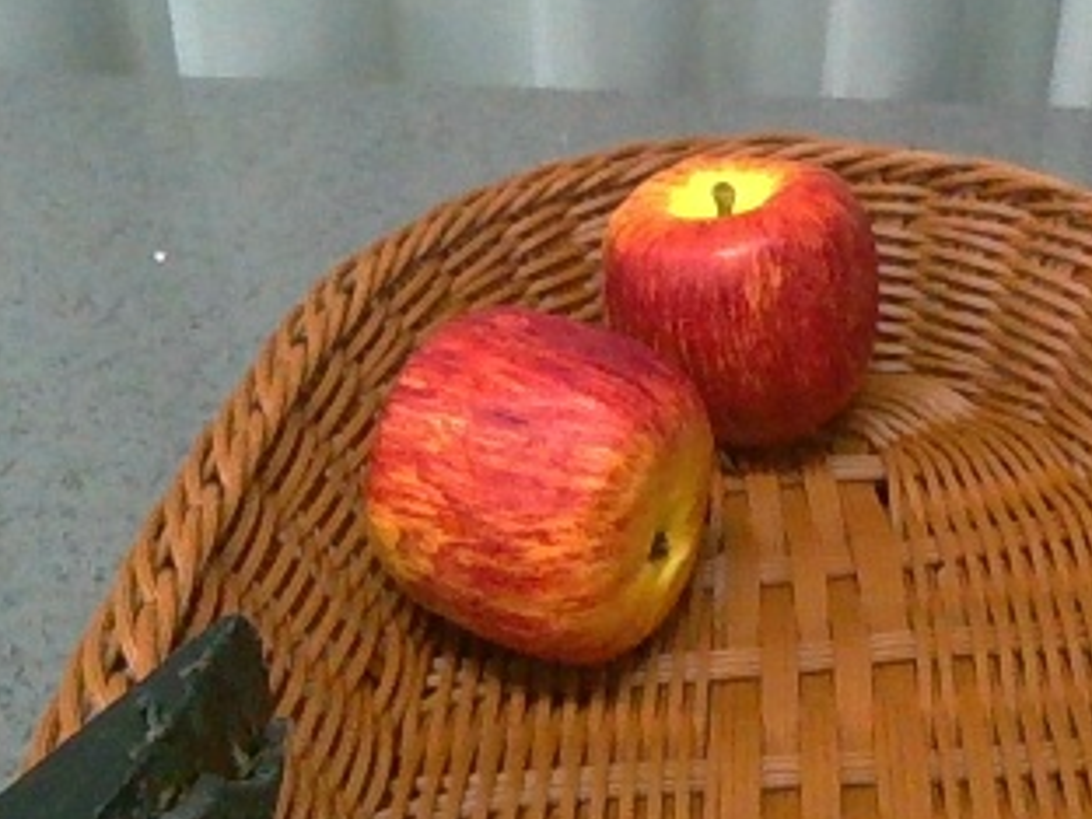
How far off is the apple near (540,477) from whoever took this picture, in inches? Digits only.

10.2

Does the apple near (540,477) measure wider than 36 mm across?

Yes

